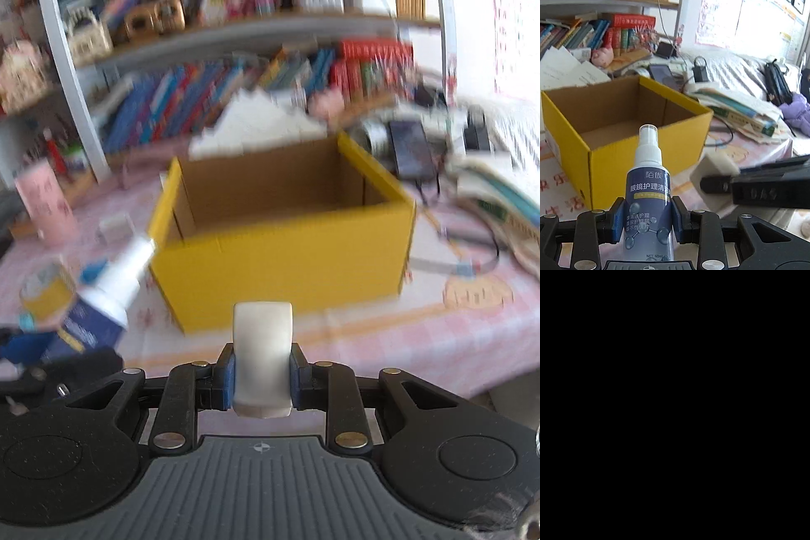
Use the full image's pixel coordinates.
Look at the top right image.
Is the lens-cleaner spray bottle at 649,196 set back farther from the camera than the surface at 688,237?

yes

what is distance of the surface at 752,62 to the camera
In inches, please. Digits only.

66

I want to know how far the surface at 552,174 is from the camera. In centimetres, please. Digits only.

33

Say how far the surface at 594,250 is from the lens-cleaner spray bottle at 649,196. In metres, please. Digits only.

0.06

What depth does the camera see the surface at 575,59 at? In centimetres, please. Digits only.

66

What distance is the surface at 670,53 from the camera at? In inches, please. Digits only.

33

